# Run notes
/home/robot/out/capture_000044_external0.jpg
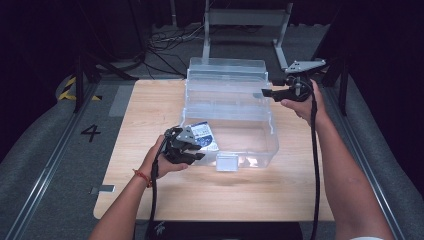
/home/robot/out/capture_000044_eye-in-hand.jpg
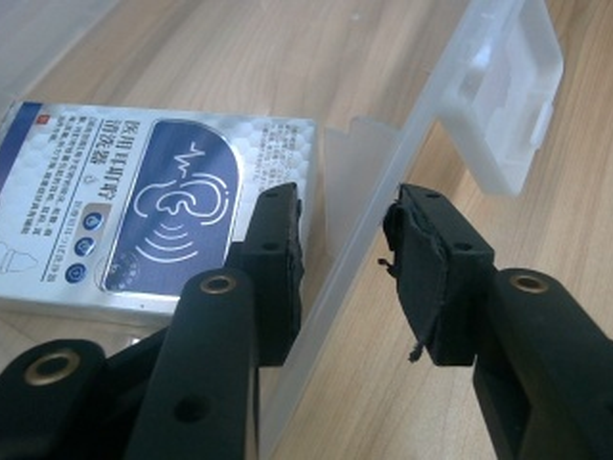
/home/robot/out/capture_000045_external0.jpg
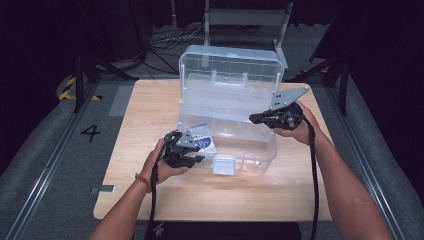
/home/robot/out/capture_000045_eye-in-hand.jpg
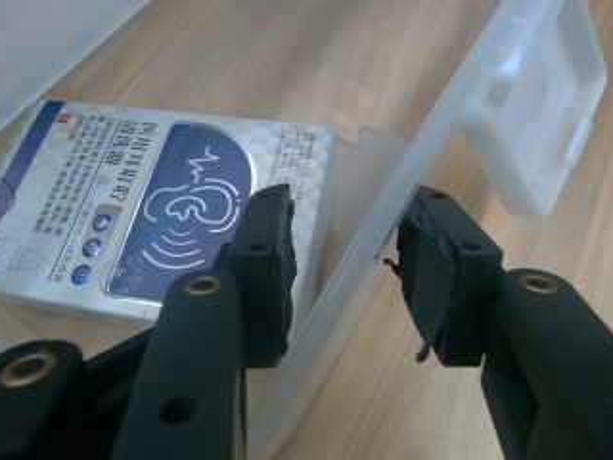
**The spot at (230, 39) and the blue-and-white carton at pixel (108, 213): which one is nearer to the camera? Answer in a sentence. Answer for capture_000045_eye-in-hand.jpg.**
Depth-wise, of the spot at (230, 39) and the blue-and-white carton at pixel (108, 213), the nearer is the blue-and-white carton at pixel (108, 213).

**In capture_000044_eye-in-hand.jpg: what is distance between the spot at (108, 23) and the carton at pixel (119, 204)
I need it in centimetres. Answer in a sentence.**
The 3D distance between the spot at (108, 23) and the carton at pixel (119, 204) comes to 15.8cm.

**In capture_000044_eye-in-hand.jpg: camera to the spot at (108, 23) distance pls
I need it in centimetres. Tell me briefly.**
The scene depth at the spot at (108, 23) is 25.7cm.

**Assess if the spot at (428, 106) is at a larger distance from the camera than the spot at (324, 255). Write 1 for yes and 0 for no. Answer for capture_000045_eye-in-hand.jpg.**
1

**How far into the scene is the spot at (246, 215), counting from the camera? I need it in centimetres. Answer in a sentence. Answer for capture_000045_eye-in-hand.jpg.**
The distance from the camera to the spot at (246, 215) is 9.7cm.

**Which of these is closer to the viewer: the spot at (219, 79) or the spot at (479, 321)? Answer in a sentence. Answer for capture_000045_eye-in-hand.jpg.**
In the depth comparison of the spot at (219, 79) and the spot at (479, 321), the closer one is the spot at (479, 321).

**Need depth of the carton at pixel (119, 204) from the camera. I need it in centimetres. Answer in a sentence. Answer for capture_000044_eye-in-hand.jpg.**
The camera's distance to the carton at pixel (119, 204) comes out to 16.2cm.

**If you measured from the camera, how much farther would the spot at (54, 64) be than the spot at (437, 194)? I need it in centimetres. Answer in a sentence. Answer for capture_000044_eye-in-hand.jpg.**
Subtracting the depth of the spot at (437, 194) from that of the spot at (54, 64) gives 14.6cm.

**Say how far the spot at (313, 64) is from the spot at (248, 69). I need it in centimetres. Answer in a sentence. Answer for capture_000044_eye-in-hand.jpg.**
As the crow flies, the spot at (313, 64) to the spot at (248, 69) is 3.7cm.

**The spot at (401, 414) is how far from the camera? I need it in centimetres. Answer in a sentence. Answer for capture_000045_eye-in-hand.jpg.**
The camera's distance to the spot at (401, 414) comes out to 15.6cm.

